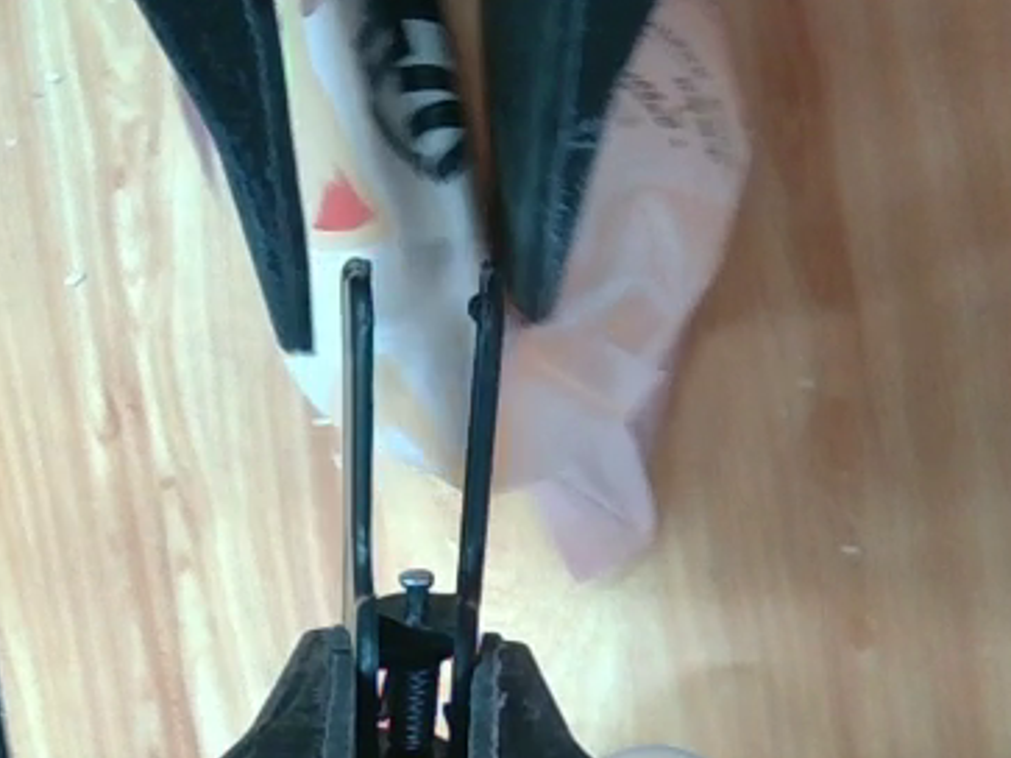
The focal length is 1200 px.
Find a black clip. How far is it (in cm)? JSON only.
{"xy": [419, 628], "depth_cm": 13.6}
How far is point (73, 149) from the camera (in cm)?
36.2
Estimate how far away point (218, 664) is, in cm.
35.7
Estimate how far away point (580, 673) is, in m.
0.322
